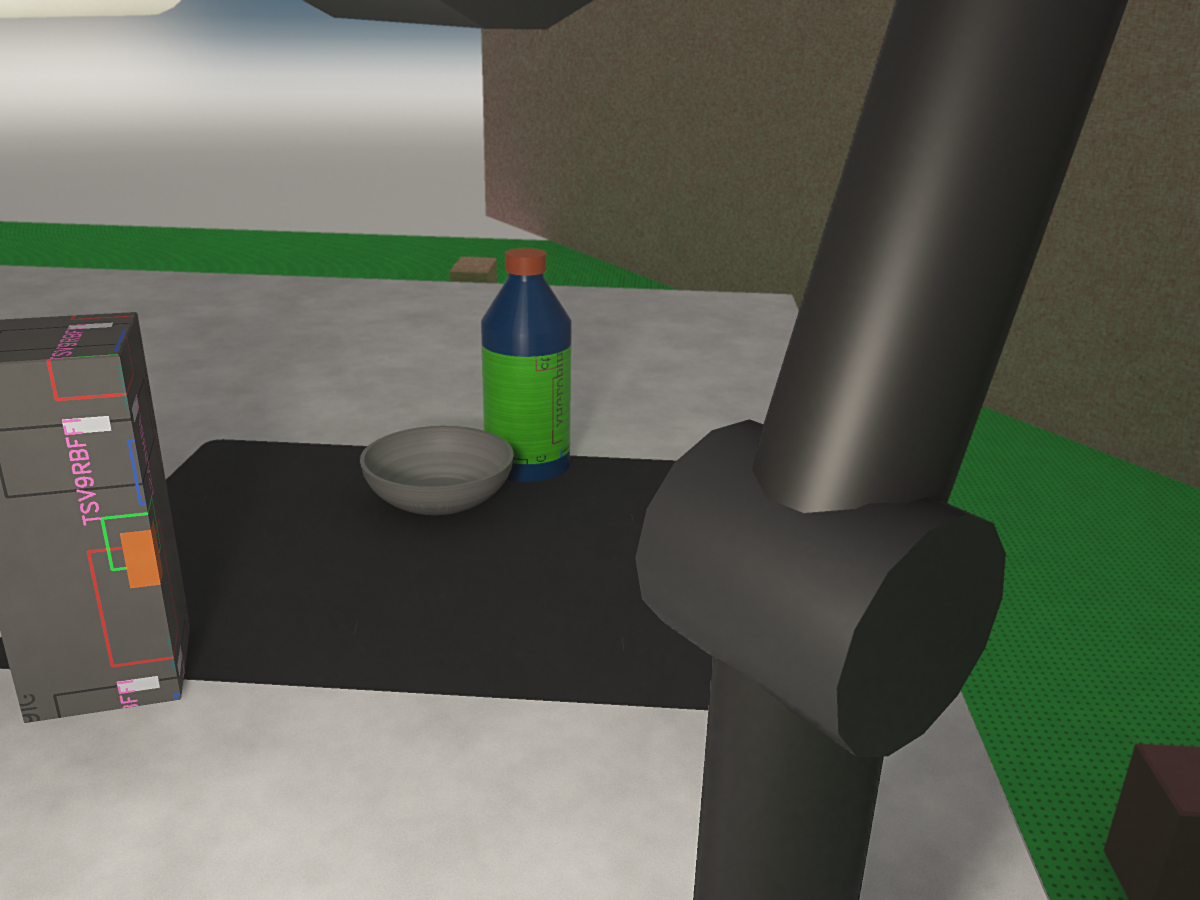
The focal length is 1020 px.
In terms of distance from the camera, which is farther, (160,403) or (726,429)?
(160,403)

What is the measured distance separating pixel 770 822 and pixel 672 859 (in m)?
0.176

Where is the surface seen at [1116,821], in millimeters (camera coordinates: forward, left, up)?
(1463, -741, -533)

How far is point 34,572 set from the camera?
1.608 ft

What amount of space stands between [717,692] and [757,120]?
3.694 meters

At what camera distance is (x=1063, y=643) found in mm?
1990

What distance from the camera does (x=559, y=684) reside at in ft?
1.836

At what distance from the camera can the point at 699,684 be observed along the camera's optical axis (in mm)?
562

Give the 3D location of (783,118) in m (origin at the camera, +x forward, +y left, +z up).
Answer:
(3.608, -0.649, 1.173)

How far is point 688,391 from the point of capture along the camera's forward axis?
98.0 cm

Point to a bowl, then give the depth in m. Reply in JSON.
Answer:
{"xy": [437, 466], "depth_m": 0.790}

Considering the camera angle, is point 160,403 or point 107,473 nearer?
point 107,473

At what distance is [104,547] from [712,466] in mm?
348

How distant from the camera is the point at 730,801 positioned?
0.296m

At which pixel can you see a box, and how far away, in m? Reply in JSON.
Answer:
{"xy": [85, 521], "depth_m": 0.487}

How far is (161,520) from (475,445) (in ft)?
0.956

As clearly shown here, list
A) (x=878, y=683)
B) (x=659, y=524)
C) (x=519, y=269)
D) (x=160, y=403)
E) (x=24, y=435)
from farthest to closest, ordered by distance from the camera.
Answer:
(x=160, y=403), (x=519, y=269), (x=24, y=435), (x=659, y=524), (x=878, y=683)

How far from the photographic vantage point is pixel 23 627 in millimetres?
500

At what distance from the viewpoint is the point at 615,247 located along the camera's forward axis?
4.658 m
